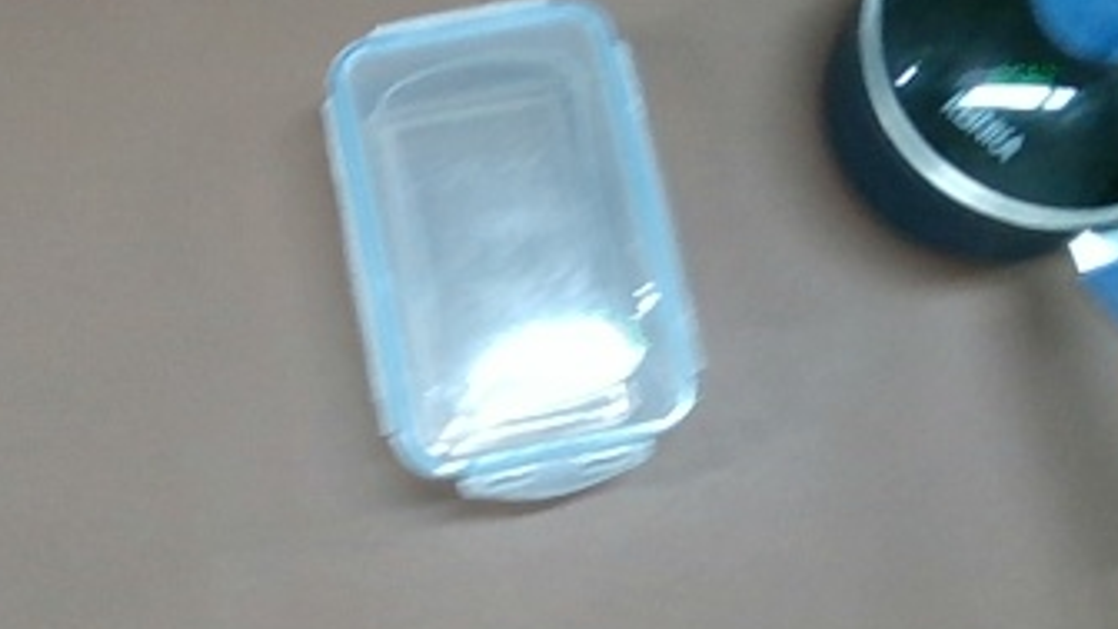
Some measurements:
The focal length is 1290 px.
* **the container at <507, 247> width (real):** 5.8 inches
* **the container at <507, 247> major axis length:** 9.0 inches
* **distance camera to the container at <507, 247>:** 23.2 inches
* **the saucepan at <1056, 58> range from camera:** 22.5 inches
